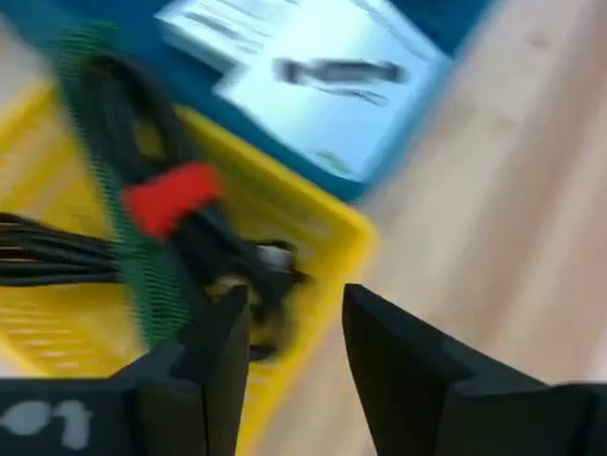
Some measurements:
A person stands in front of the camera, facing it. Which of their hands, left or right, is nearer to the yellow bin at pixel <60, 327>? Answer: Right.
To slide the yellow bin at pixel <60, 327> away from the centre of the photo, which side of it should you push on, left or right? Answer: Right.
